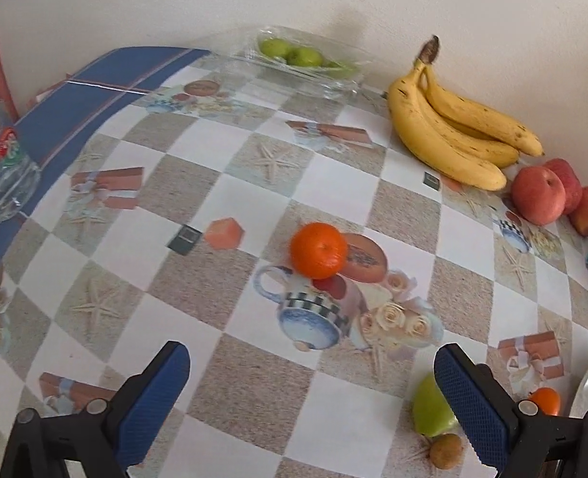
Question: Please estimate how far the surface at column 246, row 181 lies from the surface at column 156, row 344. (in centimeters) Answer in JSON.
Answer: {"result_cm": 15.0}

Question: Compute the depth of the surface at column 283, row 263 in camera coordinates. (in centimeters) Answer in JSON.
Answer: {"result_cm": 21.5}

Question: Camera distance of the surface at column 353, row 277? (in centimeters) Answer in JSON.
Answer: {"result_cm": 21.4}

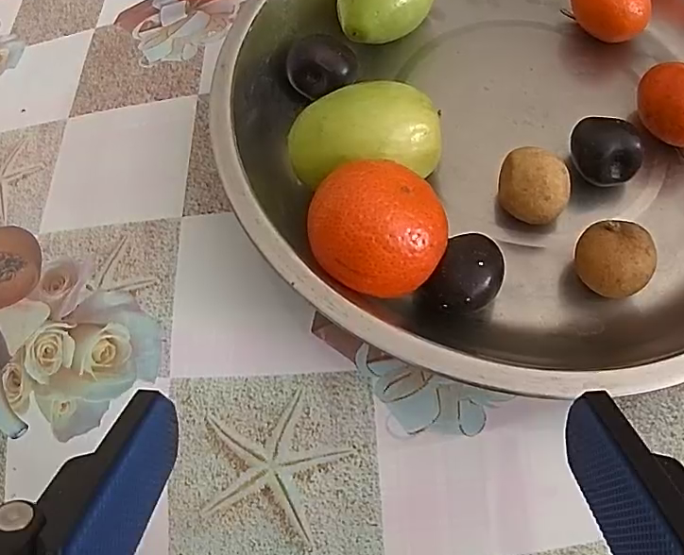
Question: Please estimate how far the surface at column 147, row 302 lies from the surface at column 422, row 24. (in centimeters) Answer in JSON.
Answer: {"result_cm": 16.2}

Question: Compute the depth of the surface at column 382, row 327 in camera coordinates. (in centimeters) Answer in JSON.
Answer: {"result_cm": 14.8}

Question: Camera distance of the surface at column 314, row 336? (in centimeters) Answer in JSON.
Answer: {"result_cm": 18.3}

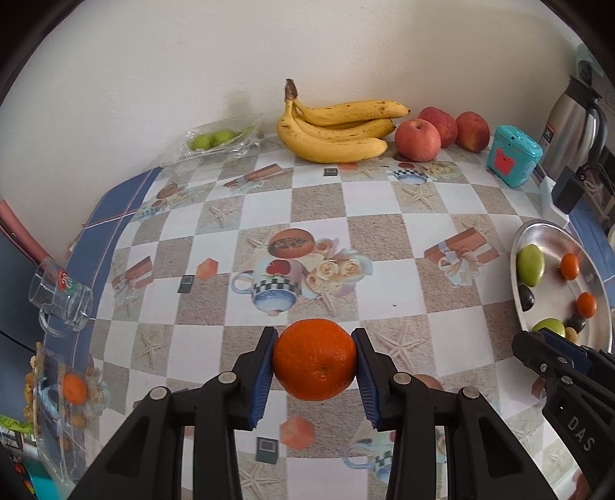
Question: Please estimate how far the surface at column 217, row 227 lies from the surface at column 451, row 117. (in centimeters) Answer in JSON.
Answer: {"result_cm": 42.1}

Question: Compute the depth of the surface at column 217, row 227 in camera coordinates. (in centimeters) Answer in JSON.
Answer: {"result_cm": 28.5}

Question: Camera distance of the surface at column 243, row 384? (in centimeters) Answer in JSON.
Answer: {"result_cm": 7.1}

